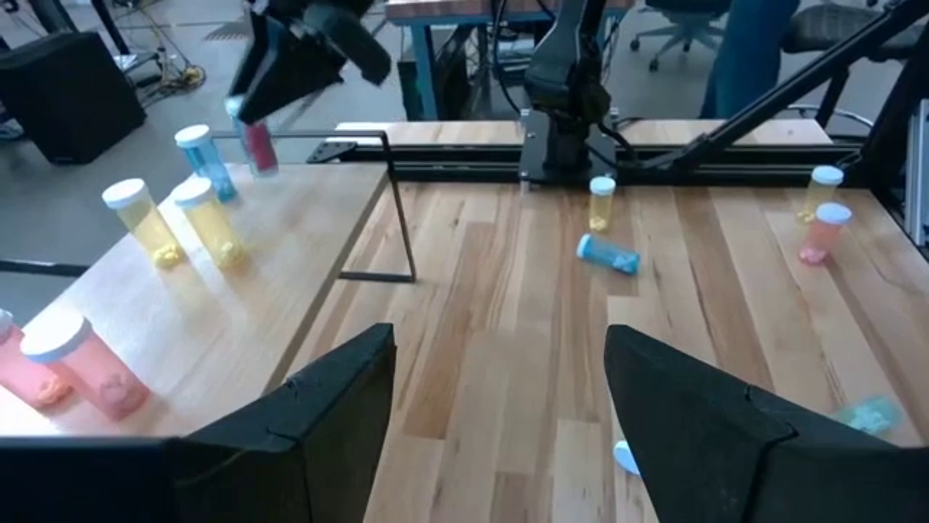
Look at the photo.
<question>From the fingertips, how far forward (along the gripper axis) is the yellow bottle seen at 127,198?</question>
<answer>The forward offset of the yellow bottle seen at 127,198 from the gripper's fingertips along the tool axis is 0.213m.</answer>
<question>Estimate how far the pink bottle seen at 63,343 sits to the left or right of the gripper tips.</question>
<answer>To line the gripper up with the pink bottle seen at 63,343, it needs to move 0.201m left.</answer>
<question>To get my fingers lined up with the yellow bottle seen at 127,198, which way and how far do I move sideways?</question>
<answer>The side-to-side move that centers the gripper on the yellow bottle seen at 127,198 is 0.241m left.</answer>
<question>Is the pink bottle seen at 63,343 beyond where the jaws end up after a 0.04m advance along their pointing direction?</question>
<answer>yes</answer>
